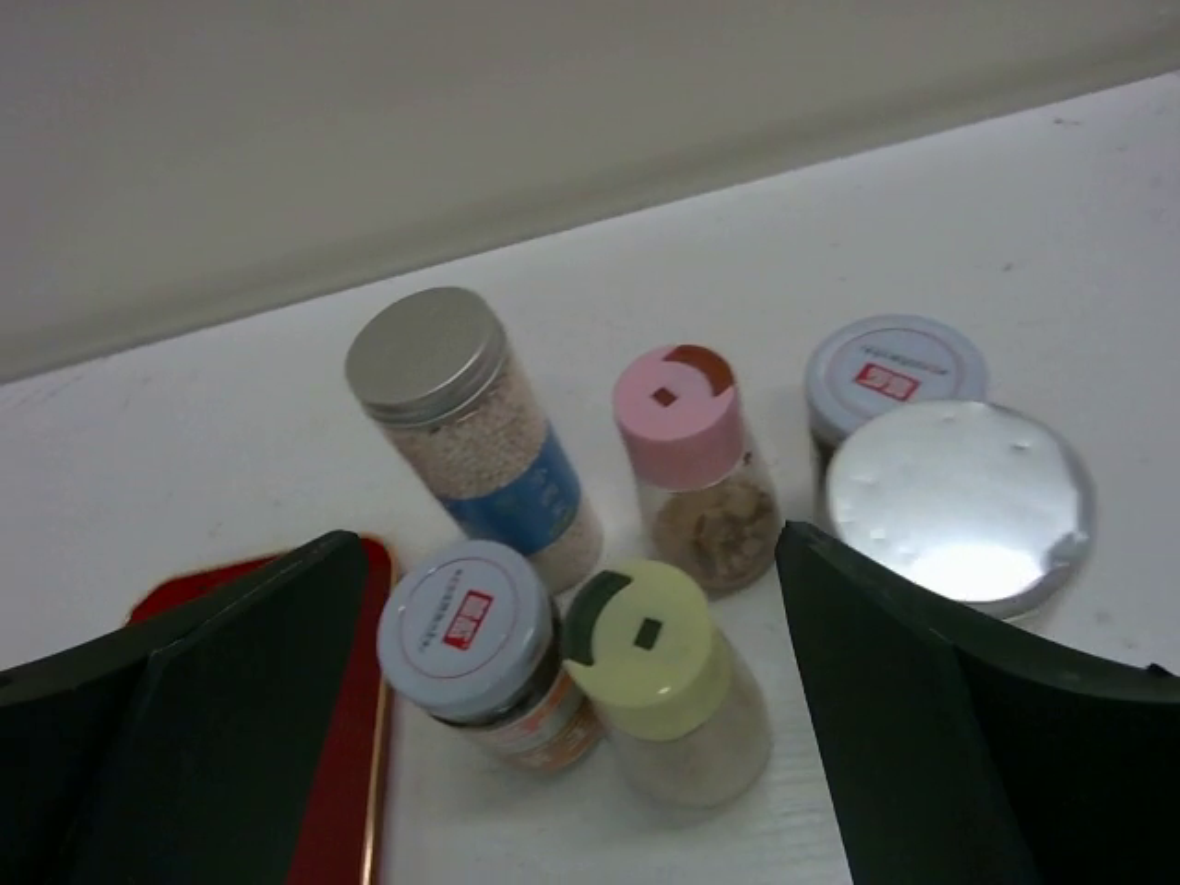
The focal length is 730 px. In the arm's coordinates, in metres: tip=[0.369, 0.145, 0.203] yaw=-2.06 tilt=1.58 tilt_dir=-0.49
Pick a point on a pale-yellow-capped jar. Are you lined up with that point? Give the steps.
Pale-yellow-capped jar: pixel (673, 692)
Going straight down, the gripper lands at: (655, 681)
Offset right in the image ≈ 0.004 m
Offset up in the image ≈ -0.003 m
Image right, in the arm's axes = (cos(yaw), sin(yaw)) = (cos(-2.06), sin(-2.06)) = (-0.470, -0.883)
Image up, in the arm's axes = (-sin(yaw), cos(yaw)) = (0.883, -0.470)
Move = offset right * image right + offset up * image up = 0.004 * (-0.470, -0.883) + (-0.003) * (0.883, -0.470) = (-0.005, -0.002) m
Target = tip + move = (0.369, 0.145) + (-0.005, -0.002) = (0.364, 0.143) m
Length of the move = sqrt((-0.005)^2 + (-0.002)^2) = 0.005 m
Lined up (within 0.02 m)? 0.005 < 0.02, so yes
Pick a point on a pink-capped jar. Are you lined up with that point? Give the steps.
Pink-capped jar: pixel (707, 493)
Going straight down, the gripper lands at: (655, 681)
Offset right in the image ≈ 0.017 m
Offset up in the image ≈ 0.085 m
Image right, in the arm's axes = (cos(yaw), sin(yaw)) = (cos(-2.06), sin(-2.06)) = (-0.470, -0.883)
Image up, in the arm's axes = (-sin(yaw), cos(yaw)) = (0.883, -0.470)
Move = offset right * image right + offset up * image up = 0.017 * (-0.470, -0.883) + 0.085 * (0.883, -0.470) = (0.067, -0.055) m
Target = tip + move = (0.369, 0.145) + (0.067, -0.055) = (0.436, 0.090) m
Length of the move = sqrt(0.067^2 + (-0.055)^2) = 0.087 m
Lined up (within 0.02 m)? 0.087 >= 0.02, so no
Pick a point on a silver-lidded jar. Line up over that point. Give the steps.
Silver-lidded jar: pixel (432, 369)
Going straight down, the gripper lands at: (655, 681)
Offset right in the image ≈ -0.061 m
Offset up in the image ≈ 0.099 m
Image right, in the arm's axes = (cos(yaw), sin(yaw)) = (cos(-2.06), sin(-2.06)) = (-0.470, -0.883)
Image up, in the arm's axes = (-sin(yaw), cos(yaw)) = (0.883, -0.470)
Move = offset right * image right + offset up * image up = -0.061 * (-0.470, -0.883) + 0.099 * (0.883, -0.470) = (0.116, 0.007) m
Target = tip + move = (0.369, 0.145) + (0.116, 0.007) = (0.485, 0.152) m
Length of the move = sqrt(0.116^2 + 0.007^2) = 0.116 m
Lined up before moving (within 0.02 m)? 0.116 >= 0.02, so no
